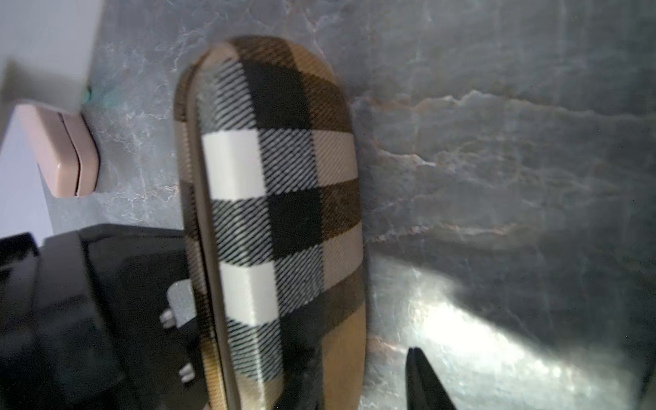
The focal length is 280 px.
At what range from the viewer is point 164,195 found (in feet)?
0.78

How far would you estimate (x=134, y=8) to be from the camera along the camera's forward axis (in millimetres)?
209

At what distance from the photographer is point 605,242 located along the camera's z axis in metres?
0.07

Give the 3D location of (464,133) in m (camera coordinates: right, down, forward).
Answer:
(0.046, -0.022, 0.091)

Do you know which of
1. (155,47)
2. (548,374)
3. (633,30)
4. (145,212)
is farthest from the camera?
(145,212)

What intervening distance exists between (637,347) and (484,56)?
0.302ft

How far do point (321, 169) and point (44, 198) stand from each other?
599 millimetres

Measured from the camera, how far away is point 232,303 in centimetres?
8.3

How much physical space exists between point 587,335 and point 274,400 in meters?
0.10

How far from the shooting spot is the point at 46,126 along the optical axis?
29.4 centimetres

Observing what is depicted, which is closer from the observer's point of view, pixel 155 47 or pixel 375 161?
pixel 375 161

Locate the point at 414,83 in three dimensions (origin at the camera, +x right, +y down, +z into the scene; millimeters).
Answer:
(31, -41, 99)

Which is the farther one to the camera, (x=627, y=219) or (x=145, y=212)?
(x=145, y=212)

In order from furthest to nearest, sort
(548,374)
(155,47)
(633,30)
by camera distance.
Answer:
(155,47)
(548,374)
(633,30)

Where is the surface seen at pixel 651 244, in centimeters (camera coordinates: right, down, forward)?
(8.7, 1.0, 6.7)

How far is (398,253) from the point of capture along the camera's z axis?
116 mm

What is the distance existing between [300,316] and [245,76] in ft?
0.22

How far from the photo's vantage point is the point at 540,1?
7.3 cm

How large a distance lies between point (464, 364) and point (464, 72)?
0.10 meters

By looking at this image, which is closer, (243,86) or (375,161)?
(243,86)

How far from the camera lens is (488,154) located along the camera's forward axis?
0.09m

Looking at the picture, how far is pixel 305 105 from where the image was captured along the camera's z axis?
87 millimetres

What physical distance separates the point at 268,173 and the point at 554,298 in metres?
0.10
